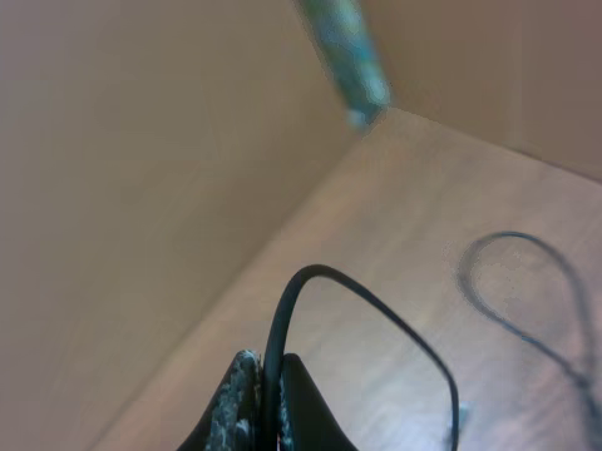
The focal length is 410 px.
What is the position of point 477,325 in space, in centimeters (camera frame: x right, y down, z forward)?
(19.5, 11.1, 46.2)

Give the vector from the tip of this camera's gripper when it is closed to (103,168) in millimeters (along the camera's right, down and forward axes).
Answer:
(-204, -95, 324)

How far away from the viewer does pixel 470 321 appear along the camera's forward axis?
466 mm

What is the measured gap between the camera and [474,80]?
0.492 metres

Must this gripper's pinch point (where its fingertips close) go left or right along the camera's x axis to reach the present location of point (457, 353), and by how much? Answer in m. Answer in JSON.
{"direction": "right", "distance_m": 0.176}

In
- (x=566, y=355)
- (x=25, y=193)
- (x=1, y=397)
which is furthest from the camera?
(x=1, y=397)

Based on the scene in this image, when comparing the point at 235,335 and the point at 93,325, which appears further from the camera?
the point at 235,335

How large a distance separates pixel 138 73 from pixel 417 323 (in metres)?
0.414

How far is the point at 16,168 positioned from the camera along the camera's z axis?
36.5 cm

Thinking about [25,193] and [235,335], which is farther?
[235,335]

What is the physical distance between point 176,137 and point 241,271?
249 millimetres

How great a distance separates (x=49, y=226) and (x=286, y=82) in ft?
1.078

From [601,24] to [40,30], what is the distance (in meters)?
0.468

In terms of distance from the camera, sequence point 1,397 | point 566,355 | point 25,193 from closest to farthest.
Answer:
point 25,193 → point 566,355 → point 1,397

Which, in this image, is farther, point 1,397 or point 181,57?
point 1,397

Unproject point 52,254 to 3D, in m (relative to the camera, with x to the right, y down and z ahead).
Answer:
(-0.269, 0.032, 0.423)

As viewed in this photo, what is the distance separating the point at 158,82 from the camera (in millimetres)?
417

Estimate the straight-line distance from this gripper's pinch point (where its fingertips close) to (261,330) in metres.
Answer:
0.489

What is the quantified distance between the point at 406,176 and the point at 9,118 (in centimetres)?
47.7

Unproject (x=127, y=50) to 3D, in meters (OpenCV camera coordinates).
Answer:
(-0.169, -0.171, 0.384)

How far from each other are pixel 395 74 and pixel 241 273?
373mm

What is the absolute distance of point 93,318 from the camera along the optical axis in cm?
49.3

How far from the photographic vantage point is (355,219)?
590mm

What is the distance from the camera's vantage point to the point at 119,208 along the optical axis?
1.478ft

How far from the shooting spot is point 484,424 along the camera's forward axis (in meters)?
0.417

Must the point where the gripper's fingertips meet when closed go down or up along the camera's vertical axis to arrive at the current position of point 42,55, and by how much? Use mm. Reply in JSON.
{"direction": "up", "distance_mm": 184}

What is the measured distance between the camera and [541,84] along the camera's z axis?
43.1cm
